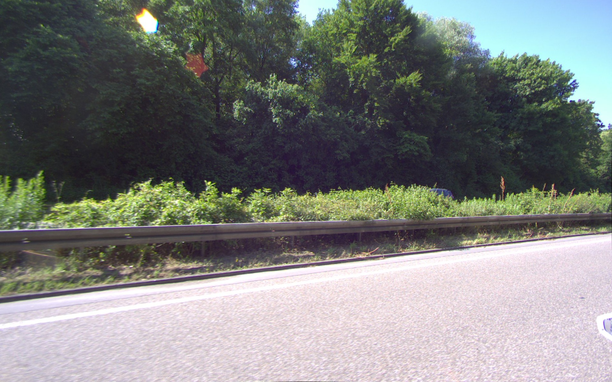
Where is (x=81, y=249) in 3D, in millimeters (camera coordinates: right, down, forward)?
(-4148, 988, 5745)

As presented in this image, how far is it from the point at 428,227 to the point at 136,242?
7.98 meters

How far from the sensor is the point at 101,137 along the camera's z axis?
19.0m

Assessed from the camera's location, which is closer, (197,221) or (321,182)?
(197,221)

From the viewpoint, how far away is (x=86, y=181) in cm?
1975

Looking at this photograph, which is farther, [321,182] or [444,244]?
[321,182]

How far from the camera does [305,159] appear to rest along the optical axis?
2493 centimetres

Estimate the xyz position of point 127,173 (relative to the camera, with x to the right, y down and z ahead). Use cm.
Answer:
(-1142, -118, 1984)

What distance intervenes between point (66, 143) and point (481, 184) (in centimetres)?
4228

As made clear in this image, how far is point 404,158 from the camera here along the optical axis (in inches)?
1347

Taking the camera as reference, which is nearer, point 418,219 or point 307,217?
point 307,217

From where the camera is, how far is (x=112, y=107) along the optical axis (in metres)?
16.7

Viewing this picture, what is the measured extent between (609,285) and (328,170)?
24.2 metres

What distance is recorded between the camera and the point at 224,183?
23.1 meters

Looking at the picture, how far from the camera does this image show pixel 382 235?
30.1 ft

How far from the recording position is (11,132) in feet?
62.2

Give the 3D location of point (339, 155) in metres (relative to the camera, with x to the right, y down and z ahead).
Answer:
(2.61, -3.00, 25.93)

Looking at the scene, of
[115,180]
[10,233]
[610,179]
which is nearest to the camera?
[10,233]

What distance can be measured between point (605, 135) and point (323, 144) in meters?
76.5

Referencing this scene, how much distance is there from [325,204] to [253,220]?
84.7 inches

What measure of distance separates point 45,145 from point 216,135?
1071 centimetres

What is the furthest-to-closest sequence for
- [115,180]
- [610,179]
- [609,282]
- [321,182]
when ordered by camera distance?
[610,179]
[321,182]
[115,180]
[609,282]

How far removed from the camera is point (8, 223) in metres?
5.34
